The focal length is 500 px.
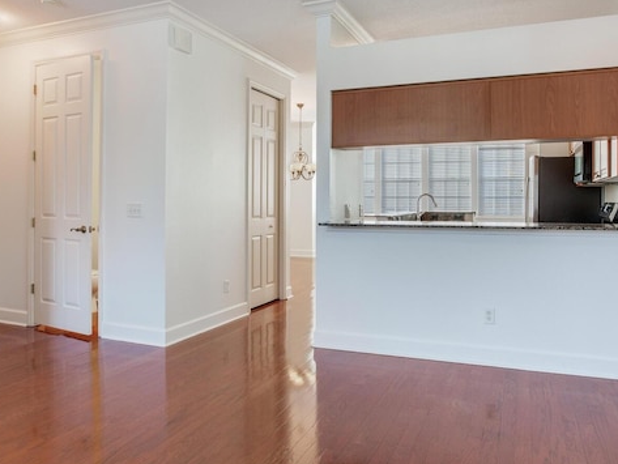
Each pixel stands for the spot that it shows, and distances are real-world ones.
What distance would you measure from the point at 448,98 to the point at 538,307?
1.68 meters

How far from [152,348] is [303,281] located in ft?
11.9

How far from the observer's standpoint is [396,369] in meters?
3.60

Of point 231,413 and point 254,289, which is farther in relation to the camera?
point 254,289

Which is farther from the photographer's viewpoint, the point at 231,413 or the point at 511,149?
the point at 511,149

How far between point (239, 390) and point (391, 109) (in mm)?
2363

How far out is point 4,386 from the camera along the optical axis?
11.2ft

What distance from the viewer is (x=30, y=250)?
16.2 ft

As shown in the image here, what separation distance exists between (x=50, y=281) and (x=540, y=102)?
4506 mm

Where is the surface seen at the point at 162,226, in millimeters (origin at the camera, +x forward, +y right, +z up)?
(4257, -1228, 49)

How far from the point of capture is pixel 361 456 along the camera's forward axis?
7.79 ft

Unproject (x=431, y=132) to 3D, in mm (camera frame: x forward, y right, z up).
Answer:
(3764, 954, 771)

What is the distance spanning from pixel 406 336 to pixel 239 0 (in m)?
3.00

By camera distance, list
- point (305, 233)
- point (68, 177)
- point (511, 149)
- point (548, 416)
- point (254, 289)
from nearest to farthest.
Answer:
point (548, 416)
point (68, 177)
point (254, 289)
point (511, 149)
point (305, 233)

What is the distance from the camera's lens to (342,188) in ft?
14.3

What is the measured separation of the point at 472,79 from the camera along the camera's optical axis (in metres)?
3.63

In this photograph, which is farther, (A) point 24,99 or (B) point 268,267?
(B) point 268,267

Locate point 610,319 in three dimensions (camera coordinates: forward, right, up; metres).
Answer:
(3.32, 2.06, -0.60)

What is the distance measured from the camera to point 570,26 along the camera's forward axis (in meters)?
3.34

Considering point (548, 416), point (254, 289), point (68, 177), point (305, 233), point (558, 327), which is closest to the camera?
point (548, 416)

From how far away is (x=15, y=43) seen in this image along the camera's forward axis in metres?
4.95

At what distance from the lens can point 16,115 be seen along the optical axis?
16.5 feet

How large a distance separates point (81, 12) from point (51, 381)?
3010 mm
